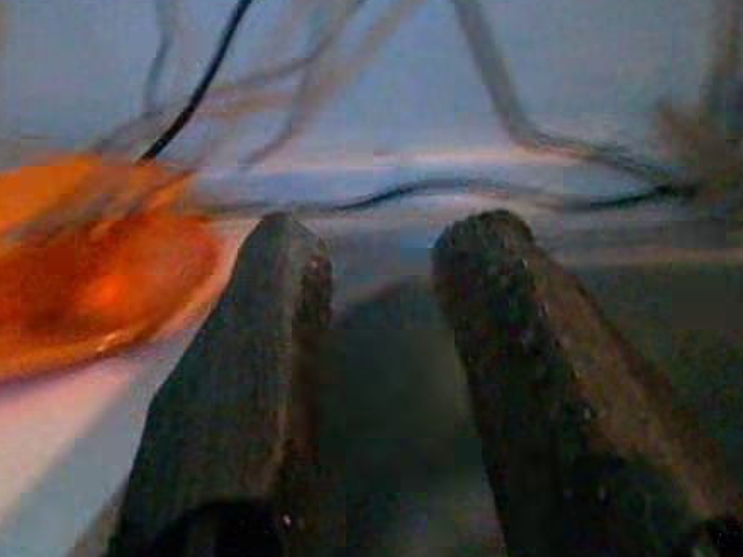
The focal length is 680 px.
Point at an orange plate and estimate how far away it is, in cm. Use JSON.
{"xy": [136, 277], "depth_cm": 38.0}
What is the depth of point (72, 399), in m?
0.287
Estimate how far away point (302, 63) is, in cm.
47.8
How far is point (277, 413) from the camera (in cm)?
6.2
